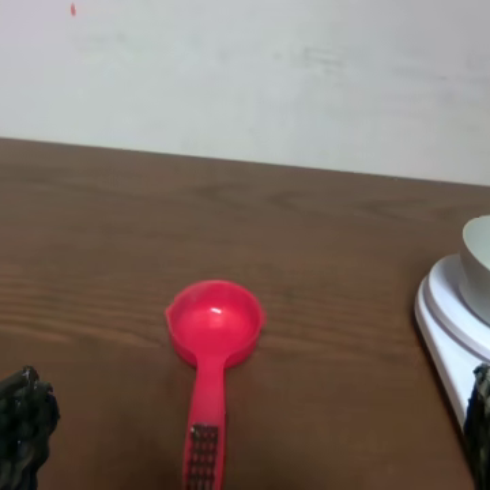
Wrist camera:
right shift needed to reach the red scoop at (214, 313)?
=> no
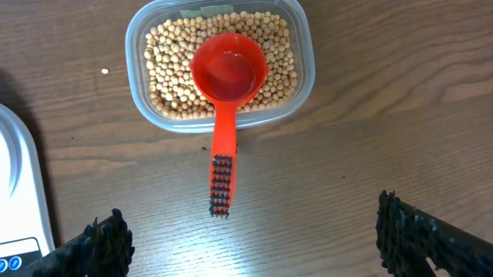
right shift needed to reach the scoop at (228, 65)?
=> no
